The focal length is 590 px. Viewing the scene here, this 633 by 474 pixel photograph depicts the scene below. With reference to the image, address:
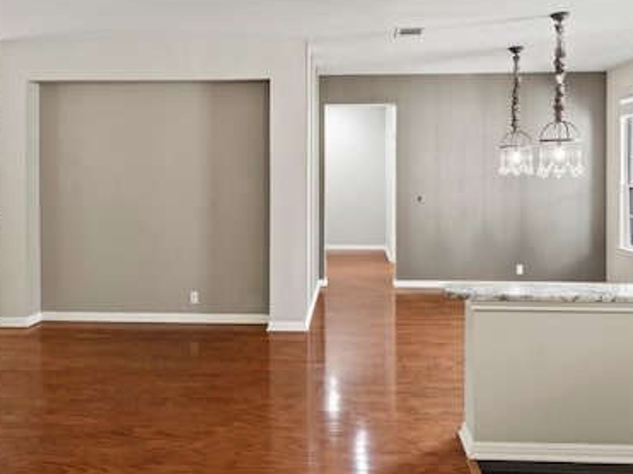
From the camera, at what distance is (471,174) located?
706 cm

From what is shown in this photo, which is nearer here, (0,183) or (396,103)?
(0,183)

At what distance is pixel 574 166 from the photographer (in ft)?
15.2

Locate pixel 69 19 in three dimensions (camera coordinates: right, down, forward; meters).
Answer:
(-1.88, -1.66, 4.39)

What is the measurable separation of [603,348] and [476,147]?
4.47 metres

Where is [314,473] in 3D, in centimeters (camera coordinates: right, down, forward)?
(0, 110, 286)

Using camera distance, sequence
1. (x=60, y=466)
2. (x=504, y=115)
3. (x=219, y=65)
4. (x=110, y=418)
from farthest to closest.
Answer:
(x=504, y=115) → (x=219, y=65) → (x=110, y=418) → (x=60, y=466)

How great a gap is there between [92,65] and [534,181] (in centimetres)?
503

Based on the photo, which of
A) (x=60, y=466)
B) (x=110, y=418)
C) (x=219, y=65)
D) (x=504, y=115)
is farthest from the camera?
(x=504, y=115)

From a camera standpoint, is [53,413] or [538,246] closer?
[53,413]

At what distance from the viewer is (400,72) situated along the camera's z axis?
6.81m

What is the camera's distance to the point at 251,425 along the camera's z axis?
338 centimetres

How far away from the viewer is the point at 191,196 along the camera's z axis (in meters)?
5.46

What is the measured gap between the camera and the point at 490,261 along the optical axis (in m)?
7.10

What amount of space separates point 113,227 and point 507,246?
4.47 metres

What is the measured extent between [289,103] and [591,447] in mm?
3409

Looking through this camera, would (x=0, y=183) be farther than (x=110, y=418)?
Yes

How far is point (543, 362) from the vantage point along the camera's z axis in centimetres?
291

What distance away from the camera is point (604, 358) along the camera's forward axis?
9.47ft

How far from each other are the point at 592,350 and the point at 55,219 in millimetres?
4684

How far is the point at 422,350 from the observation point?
4.75 metres

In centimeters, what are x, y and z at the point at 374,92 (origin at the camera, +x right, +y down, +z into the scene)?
(71, -176, 703)

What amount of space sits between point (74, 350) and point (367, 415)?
2.54 metres
